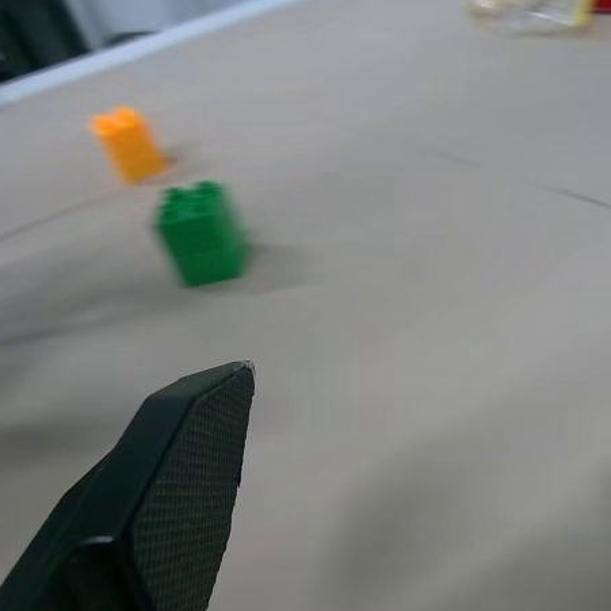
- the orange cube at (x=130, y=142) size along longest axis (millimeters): 49
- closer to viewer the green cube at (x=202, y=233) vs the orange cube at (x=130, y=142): green cube
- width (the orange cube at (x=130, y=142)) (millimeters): 34
